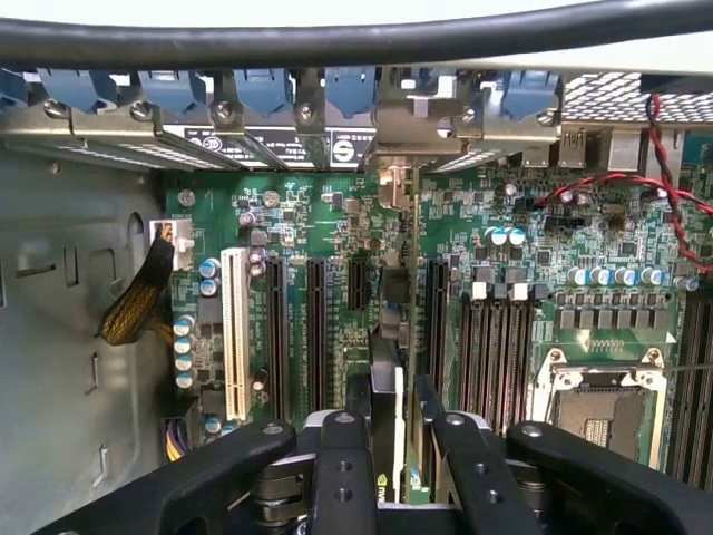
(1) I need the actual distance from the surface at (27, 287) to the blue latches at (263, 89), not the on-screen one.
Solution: approx. 9.8 cm
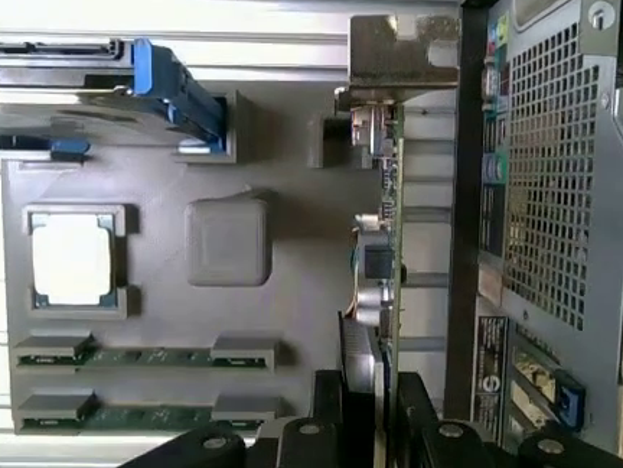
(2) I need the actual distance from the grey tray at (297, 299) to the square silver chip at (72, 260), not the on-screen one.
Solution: approx. 12.8 cm
